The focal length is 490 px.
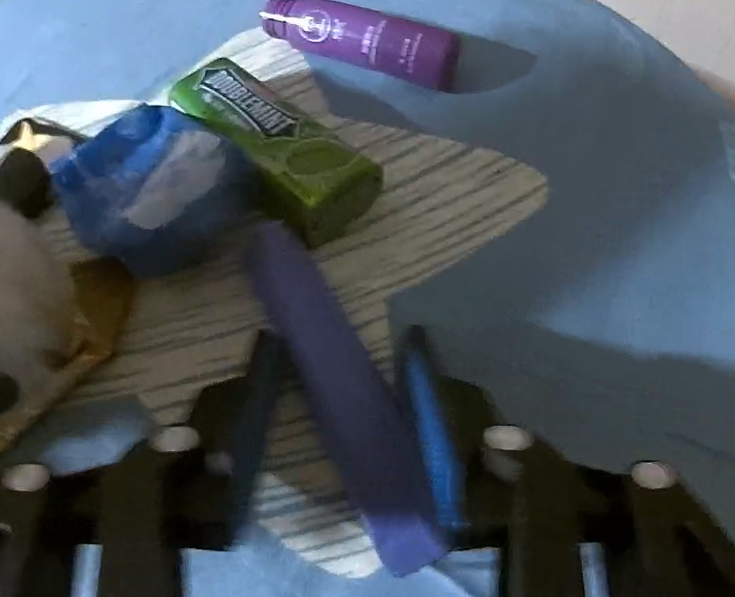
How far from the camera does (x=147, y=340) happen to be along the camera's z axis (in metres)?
0.136

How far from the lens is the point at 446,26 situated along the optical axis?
205 mm

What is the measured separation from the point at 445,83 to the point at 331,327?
0.373 feet

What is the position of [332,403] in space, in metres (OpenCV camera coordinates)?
(-0.008, 0.025, 0.114)

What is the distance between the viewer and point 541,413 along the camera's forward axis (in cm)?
12.8

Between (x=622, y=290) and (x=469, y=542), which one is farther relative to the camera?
(x=622, y=290)

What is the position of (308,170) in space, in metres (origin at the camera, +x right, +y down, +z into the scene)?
(-0.017, -0.037, 0.140)

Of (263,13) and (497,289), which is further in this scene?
(263,13)

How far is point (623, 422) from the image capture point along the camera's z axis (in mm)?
125

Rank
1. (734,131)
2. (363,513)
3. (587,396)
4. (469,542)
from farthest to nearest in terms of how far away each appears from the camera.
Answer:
(734,131) > (587,396) > (363,513) > (469,542)

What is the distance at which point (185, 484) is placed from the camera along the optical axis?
0.246 ft

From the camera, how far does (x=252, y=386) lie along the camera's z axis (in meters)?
0.099

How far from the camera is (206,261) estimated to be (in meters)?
0.148

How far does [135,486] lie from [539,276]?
0.125m

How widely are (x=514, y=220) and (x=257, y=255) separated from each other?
0.273 ft

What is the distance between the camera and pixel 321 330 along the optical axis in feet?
0.407

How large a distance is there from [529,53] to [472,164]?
78mm

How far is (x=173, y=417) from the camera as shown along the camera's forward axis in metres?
0.126

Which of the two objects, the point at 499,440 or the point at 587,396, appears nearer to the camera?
the point at 499,440

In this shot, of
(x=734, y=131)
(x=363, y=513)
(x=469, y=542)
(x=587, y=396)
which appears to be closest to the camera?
(x=469, y=542)

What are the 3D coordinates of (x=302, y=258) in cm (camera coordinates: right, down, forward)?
(-1.8, -1.1, 13.9)

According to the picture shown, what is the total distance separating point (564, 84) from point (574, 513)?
182mm
